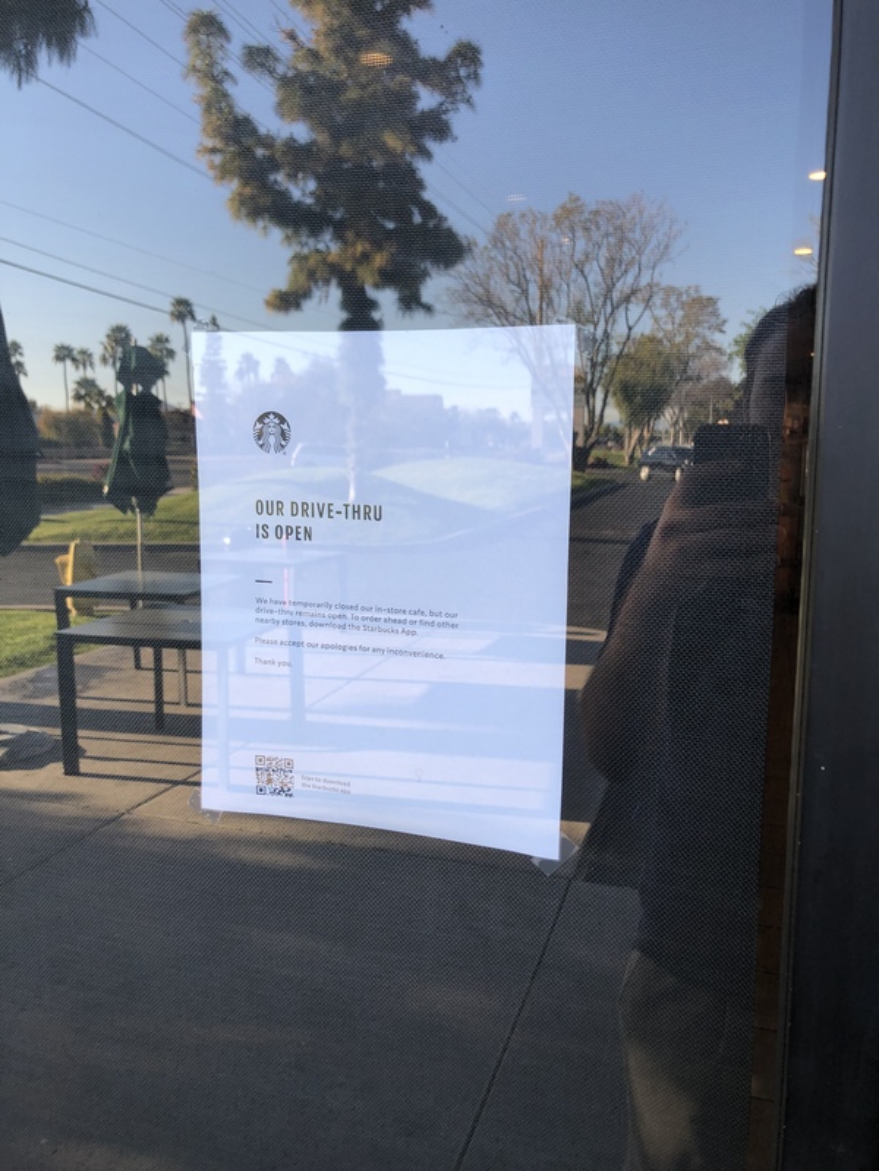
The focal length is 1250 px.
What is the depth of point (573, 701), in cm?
66.9
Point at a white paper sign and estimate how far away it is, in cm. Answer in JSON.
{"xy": [387, 575], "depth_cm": 68.8}
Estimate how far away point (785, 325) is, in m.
0.616
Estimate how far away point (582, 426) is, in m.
0.644
